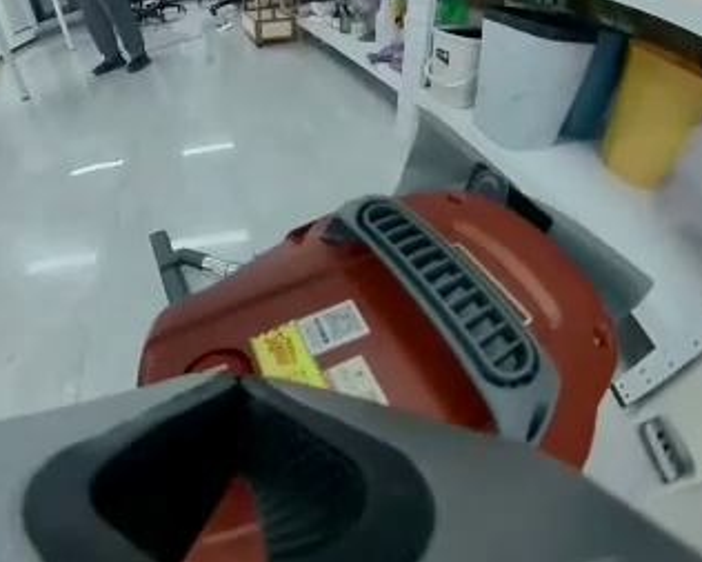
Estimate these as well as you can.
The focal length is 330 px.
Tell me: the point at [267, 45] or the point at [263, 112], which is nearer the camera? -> The point at [263, 112]
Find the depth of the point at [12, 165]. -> 0.90 meters
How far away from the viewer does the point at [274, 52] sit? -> 1.80 meters
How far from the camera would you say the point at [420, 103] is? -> 0.98 meters
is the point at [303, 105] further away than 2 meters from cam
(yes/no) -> No
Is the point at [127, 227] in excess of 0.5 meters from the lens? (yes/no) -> Yes
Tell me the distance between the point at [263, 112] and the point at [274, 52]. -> 0.97 meters
